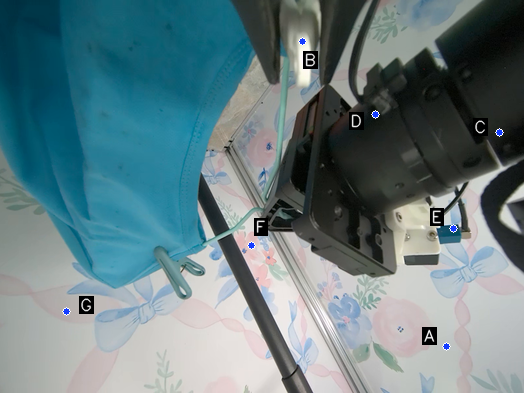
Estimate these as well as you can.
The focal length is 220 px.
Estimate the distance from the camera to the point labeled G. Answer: 15.3 in
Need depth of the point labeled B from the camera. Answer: 2.8 in
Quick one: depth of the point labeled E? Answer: 5.7 in
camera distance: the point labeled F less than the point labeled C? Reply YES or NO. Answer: NO
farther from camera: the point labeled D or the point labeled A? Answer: The point labeled A
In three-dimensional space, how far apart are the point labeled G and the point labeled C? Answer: 20.9 in
